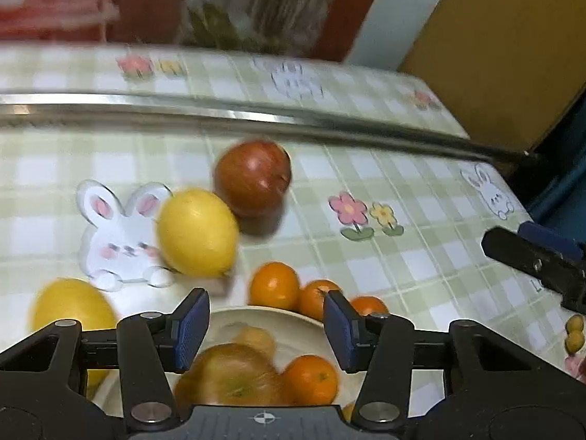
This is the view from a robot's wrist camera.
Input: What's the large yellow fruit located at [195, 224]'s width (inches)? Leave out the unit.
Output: 2.0
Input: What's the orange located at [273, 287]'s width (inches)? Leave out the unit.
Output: 1.3
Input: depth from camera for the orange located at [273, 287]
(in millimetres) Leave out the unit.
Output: 246
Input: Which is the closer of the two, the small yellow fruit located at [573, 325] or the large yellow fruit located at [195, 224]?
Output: large yellow fruit
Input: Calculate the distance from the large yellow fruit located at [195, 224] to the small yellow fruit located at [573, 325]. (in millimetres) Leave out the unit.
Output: 468
